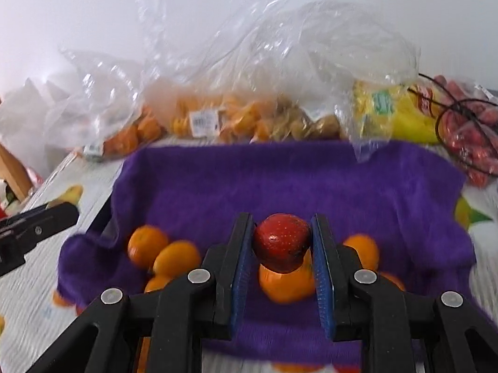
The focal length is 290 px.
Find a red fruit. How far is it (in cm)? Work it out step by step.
Location: (282, 236)
Edges: (254, 233), (306, 251)
Size in the image = √((306 - 254)² + (251 - 233)²) = 55 px
Physical size ≈ 2.1 cm
Depth = focal length × physical size / size in the image = 290 × 2.1 / 55 = 11.1 cm
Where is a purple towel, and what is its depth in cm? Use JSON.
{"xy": [399, 196], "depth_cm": 26.1}
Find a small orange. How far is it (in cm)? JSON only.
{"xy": [148, 240], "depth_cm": 22.6}
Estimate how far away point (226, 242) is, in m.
0.255
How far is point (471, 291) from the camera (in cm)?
17.4
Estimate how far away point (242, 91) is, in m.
0.351
